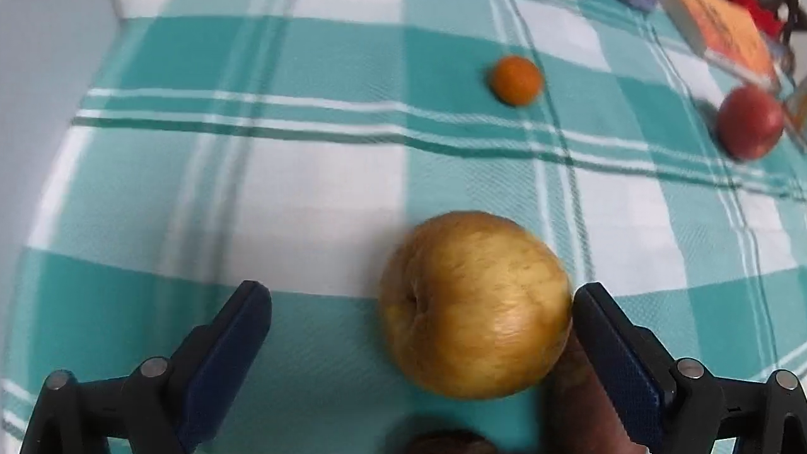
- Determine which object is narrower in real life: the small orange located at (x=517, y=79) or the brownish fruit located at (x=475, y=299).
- the small orange
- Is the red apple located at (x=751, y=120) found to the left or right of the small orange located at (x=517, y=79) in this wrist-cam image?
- right
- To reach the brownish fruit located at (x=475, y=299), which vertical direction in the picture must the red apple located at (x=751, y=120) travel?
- down
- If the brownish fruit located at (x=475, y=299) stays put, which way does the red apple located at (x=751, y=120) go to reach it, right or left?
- left
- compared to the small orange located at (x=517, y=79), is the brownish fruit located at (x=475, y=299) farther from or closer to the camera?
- closer
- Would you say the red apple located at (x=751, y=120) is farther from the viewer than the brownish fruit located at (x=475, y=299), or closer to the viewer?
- farther
